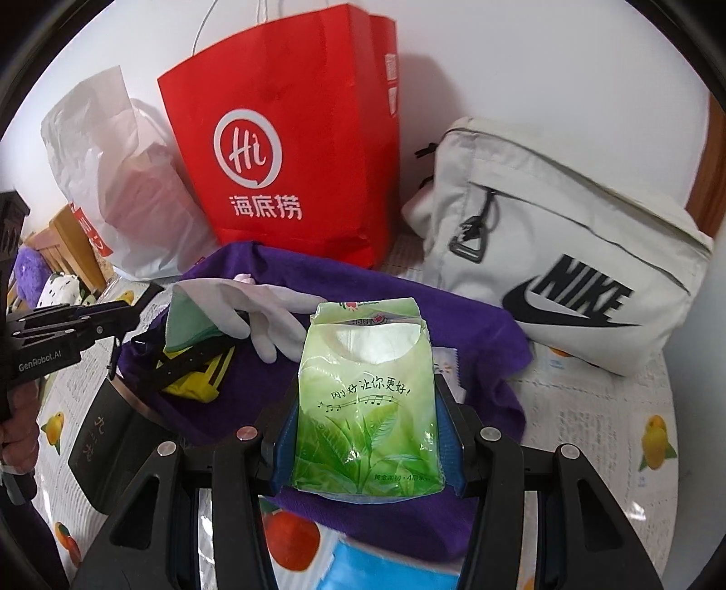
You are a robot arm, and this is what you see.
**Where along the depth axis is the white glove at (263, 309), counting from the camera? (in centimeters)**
23.1 cm

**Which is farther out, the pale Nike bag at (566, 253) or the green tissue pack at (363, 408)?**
the pale Nike bag

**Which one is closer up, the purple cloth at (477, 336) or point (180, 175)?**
the purple cloth at (477, 336)

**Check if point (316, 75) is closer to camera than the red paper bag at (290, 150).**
yep

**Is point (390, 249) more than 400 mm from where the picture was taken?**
nope

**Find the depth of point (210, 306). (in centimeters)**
21.9 cm

